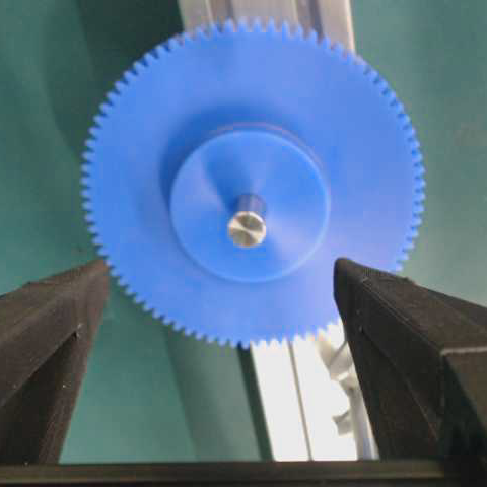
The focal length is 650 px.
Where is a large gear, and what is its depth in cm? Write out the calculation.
Pixel: (266, 114)
Edge pixels: (119, 282), (379, 76)
Apparent size = √((379 - 119)² + (282 - 76)²) = 332 px
Actual size ≈ 11.5 cm
Distance = focal length × actual size / apparent size = 650 × 11.5 / 332 = 22.5 cm
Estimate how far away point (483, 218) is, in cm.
28.9
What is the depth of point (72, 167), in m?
0.276
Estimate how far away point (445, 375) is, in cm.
9.7
